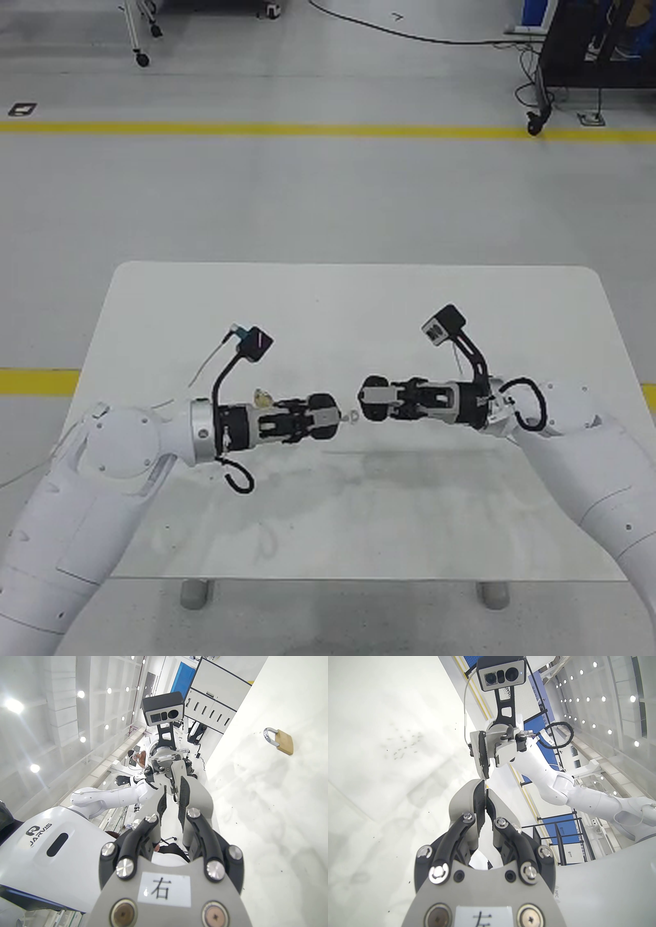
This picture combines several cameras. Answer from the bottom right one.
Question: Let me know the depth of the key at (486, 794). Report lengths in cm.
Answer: roughly 12.2cm

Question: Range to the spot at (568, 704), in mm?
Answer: roughly 6171mm

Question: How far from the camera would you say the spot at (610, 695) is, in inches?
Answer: roughly 150.0in

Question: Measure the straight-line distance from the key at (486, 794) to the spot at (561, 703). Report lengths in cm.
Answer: roughly 853.3cm

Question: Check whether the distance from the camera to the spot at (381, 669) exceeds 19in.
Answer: no

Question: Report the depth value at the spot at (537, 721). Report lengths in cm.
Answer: roughly 256.0cm

